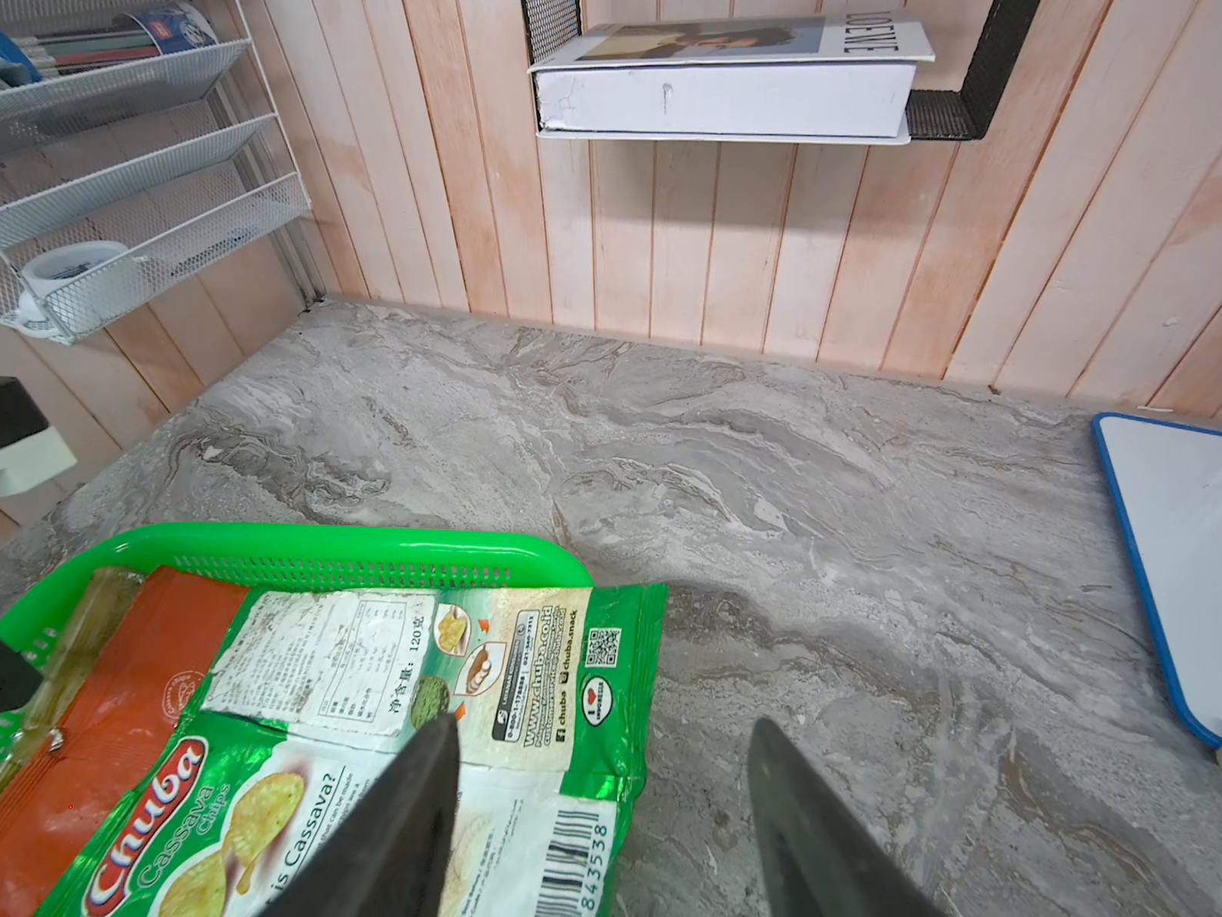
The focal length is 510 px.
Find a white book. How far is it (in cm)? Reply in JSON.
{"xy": [724, 96], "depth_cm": 35.8}
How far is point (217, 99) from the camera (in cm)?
59.1
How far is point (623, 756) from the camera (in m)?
0.245
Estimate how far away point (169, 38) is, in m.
0.473
